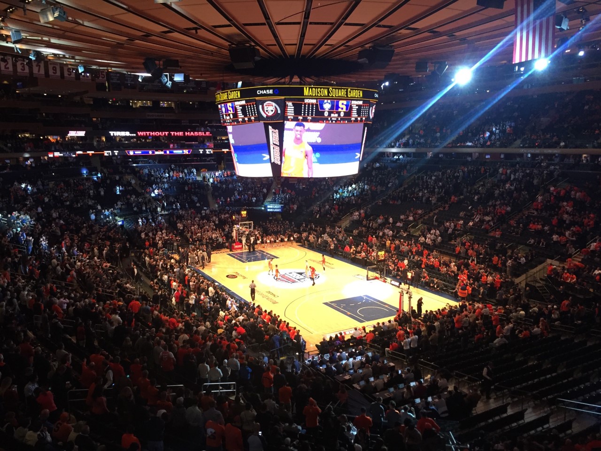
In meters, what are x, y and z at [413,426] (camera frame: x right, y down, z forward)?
(1.71, 3.04, 6.95)

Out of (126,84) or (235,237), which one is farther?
(126,84)

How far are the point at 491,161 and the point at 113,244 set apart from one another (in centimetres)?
2388

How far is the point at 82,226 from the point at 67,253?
6532 mm

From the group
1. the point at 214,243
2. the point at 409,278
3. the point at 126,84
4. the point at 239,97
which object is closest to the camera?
the point at 239,97

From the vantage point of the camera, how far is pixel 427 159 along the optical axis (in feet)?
116

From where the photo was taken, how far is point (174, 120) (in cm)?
4959

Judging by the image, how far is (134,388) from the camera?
303 inches

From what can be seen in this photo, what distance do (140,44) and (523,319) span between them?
557 inches

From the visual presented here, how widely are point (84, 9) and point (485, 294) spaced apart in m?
18.0

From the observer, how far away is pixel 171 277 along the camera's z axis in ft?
67.2

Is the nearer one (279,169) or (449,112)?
(279,169)

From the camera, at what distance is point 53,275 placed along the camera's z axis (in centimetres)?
1602

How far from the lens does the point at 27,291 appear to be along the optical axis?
40.9 feet

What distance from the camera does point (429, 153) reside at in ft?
118

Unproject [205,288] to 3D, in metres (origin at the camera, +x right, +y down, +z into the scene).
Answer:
(-4.07, 2.70, 19.67)

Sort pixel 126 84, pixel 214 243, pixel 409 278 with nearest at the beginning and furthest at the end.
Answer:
pixel 409 278, pixel 214 243, pixel 126 84

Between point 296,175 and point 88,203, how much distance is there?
22.4 m

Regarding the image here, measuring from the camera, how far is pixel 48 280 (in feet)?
49.0

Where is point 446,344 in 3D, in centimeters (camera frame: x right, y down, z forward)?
(432, 351, 1363)

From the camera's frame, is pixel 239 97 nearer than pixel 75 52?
No

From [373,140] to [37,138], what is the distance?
29.0 metres

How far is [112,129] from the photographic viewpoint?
43.3 metres
